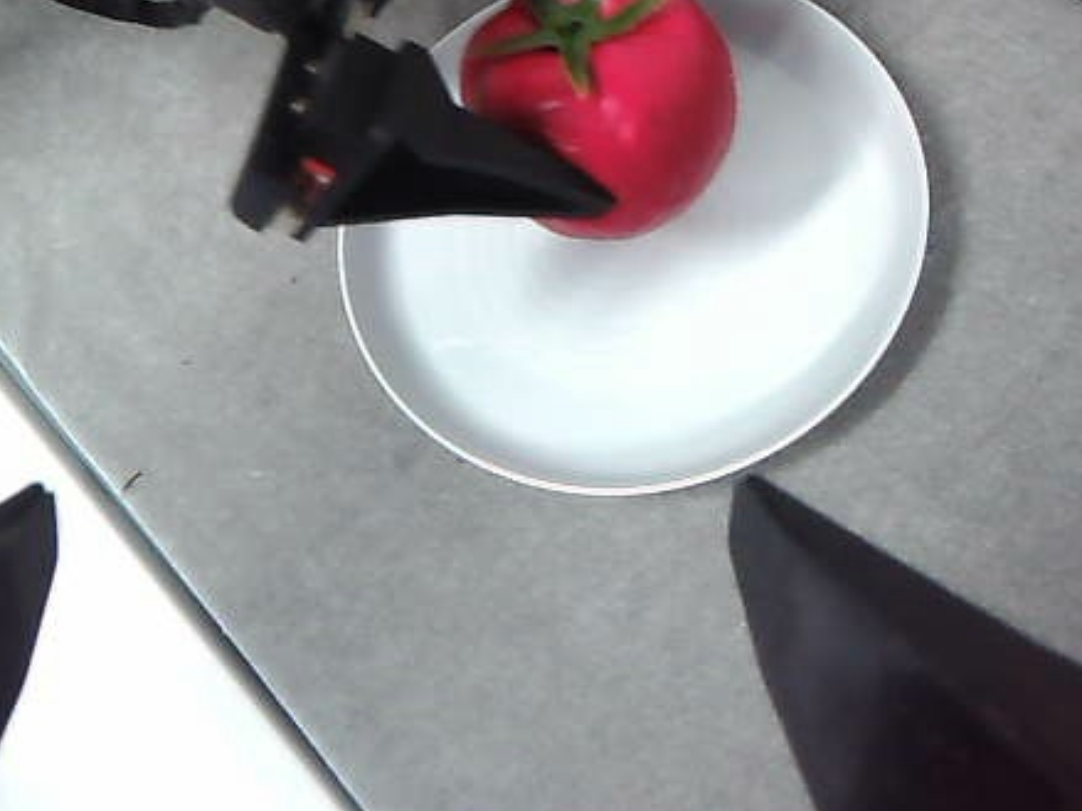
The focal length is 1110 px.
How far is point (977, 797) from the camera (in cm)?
7.9
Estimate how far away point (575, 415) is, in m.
0.350
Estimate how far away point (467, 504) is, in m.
0.354
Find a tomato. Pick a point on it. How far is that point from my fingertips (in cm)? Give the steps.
Where the fingertips would meet: at (403, 514), depth ≈ 12.3 cm
Tomato: at (602, 60), depth ≈ 28.7 cm
Ahead = object depth − fingertip depth = 28.7 − 12.3 = 16.4 cm
Right of the fingertips ≈ 5.3 cm
Down from the fingertips ≈ -7.8 cm
Total distance = √(ahead² + right² + down²) = √(16.4² + 5.3² + (-7.8)²) = 18.9 cm
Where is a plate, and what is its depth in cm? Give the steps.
Position in the image: (646, 363)
Edges: (440, 442), (886, 76)
Size in pixels = √((886 − 440)² + (442 − 76)²) = 577 px
Real size ≈ 17.9 cm
Distance from the camera = focal length × real size ÷ size in pixels = 1110 × 17.9 ÷ 577 = 34.4 cm
